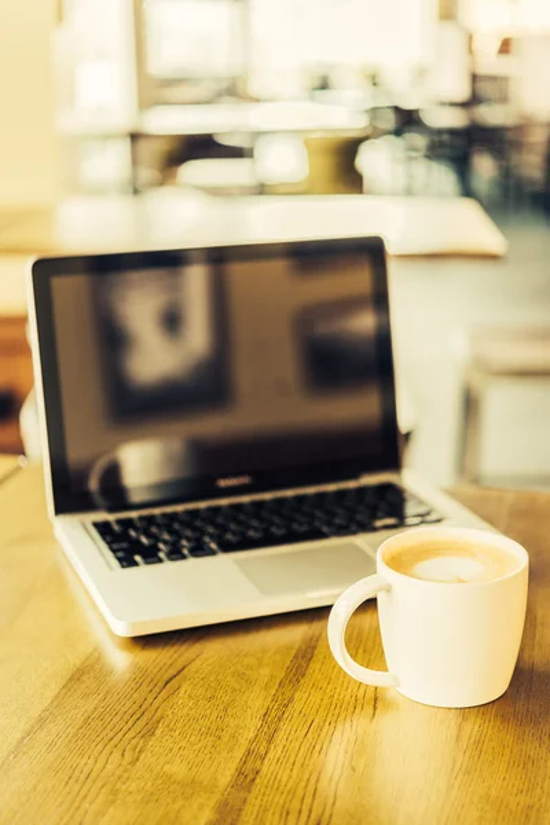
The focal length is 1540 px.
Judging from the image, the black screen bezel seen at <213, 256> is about 29 centimetres long.
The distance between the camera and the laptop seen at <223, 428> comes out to 127 centimetres.
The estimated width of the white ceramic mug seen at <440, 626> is 12 centimetres.
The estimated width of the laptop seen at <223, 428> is 32 centimetres.
